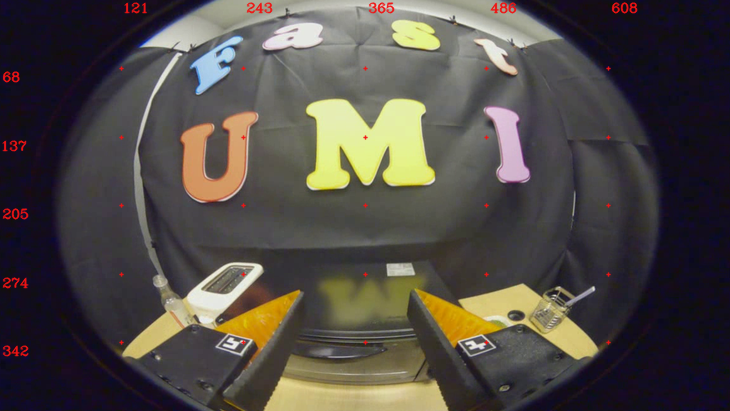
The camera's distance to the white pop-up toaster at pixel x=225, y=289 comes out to 12 inches.
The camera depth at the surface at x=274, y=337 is 3 inches.
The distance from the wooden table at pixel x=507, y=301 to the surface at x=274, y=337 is 24 inches.
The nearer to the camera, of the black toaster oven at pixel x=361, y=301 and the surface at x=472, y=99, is the black toaster oven at pixel x=361, y=301.
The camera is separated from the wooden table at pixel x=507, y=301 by 16 inches.
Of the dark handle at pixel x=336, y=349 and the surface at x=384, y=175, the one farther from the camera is the surface at x=384, y=175.
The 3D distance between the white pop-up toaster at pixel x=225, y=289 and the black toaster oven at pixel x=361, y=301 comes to 11 inches.
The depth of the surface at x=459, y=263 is 21 inches.
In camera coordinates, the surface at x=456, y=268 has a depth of 21 inches.
